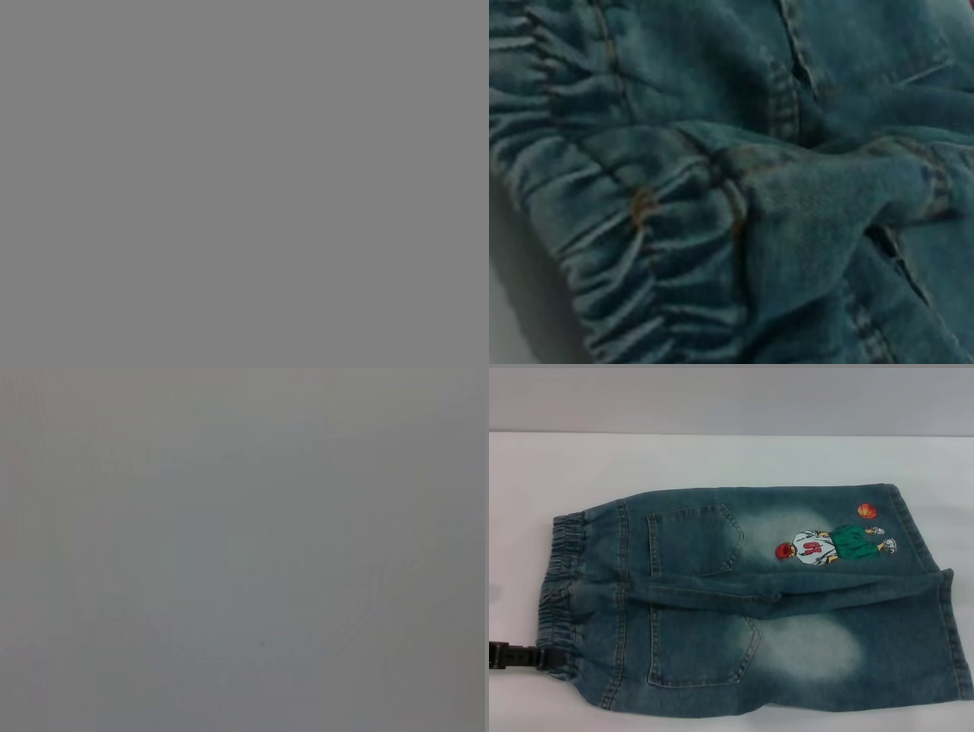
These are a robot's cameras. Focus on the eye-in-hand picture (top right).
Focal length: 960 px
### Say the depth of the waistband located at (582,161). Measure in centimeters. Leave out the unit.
23.9

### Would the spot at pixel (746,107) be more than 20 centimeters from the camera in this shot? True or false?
true

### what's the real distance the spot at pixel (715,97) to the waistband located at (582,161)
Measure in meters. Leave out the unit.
0.071

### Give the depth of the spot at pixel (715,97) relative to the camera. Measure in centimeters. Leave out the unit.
29.9

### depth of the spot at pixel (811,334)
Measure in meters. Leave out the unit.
0.274

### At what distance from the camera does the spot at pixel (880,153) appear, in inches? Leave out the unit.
11.7

